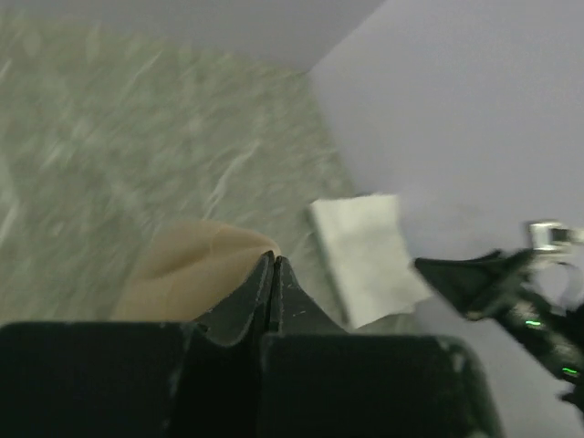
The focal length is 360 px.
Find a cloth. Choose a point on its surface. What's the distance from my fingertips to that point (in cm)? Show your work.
Where the fingertips would meet: pixel (276, 263), depth ≈ 14.9 cm
Cloth: pixel (358, 228), depth ≈ 71.9 cm
Ahead = object depth - fingertip depth = 71.9 - 14.9 = 57.0 cm
Right of the fingertips ≈ 14.1 cm
Down from the fingertips ≈ -0.3 cm
Distance = √(ahead² + right² + down²) = √(57.0² + 14.1² + (-0.3)²) = 58.7 cm
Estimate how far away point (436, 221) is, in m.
0.75
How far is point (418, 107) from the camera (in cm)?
73.2
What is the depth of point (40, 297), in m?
0.35
